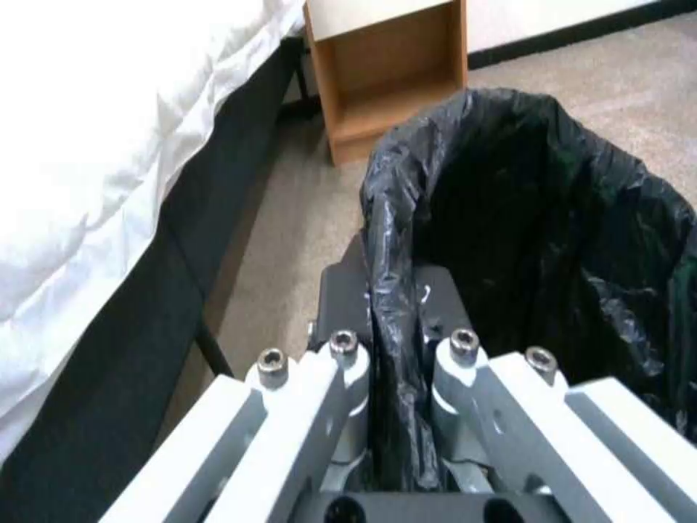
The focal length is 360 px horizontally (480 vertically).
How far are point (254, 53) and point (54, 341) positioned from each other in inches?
18.85

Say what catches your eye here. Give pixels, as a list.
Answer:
- trash bin (552, 239)

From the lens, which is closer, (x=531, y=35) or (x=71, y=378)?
(x=71, y=378)

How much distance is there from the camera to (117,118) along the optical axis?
11.46 inches

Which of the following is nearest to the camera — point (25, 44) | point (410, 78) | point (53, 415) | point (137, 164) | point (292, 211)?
point (25, 44)

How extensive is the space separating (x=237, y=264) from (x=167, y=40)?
0.545 m

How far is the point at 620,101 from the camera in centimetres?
92.6

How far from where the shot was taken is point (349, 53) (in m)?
1.207

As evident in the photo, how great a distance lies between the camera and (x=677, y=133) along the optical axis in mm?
796

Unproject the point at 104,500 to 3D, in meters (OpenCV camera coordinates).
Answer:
(-0.214, 0.162, 0.309)

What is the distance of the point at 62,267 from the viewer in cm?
24.8

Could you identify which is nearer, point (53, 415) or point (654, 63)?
point (53, 415)

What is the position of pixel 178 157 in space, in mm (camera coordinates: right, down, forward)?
(-189, -83, 393)

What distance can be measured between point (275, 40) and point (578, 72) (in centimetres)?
94.0

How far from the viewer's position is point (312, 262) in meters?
0.816

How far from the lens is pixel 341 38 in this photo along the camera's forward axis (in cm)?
118.7

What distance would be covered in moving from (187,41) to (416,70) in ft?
3.097

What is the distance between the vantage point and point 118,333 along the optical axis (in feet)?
1.113
